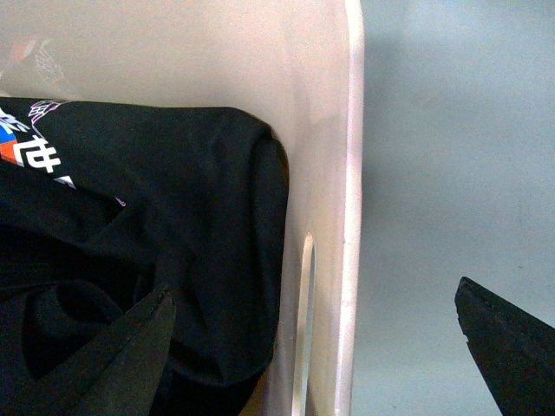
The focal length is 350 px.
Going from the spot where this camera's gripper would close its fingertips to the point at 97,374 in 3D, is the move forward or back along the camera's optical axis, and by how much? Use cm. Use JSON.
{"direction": "back", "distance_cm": 3.4}

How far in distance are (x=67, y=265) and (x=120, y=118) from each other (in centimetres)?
10.4

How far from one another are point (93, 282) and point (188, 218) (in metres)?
0.083

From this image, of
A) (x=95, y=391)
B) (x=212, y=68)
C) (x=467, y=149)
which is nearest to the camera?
(x=95, y=391)

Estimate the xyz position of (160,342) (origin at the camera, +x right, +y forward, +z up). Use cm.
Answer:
(-3.1, 9.1, -3.4)

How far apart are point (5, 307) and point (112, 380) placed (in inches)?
7.16

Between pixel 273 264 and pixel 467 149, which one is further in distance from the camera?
pixel 467 149

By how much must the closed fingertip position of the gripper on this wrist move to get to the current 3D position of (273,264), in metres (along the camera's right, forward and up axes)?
(-0.010, 0.097, -0.007)

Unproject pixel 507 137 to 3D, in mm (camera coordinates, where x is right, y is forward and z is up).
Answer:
(214, 318, 70)

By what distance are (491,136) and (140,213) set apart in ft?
1.024

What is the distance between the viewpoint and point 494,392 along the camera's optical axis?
3.38 inches

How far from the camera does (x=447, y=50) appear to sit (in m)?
0.318

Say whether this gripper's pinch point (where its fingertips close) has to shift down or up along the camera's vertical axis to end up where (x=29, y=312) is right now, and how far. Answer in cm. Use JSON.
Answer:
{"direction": "down", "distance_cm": 3.6}

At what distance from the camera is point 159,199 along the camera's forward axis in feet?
0.690

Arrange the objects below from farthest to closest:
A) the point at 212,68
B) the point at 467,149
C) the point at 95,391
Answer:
the point at 467,149
the point at 212,68
the point at 95,391

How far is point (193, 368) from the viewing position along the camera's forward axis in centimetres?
19.3

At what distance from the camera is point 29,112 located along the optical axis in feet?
0.717

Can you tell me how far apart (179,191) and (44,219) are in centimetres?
9.8

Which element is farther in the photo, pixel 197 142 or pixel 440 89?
pixel 440 89

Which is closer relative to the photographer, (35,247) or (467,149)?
(35,247)

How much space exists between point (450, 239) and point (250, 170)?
21.3 cm

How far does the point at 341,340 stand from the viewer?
7.9cm

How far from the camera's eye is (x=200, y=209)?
0.686ft

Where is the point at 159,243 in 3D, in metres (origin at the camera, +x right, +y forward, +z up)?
(-0.078, 0.228, -0.021)

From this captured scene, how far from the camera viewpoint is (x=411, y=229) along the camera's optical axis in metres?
0.315

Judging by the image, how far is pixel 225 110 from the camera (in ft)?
0.715

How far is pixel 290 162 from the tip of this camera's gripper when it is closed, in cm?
11.1
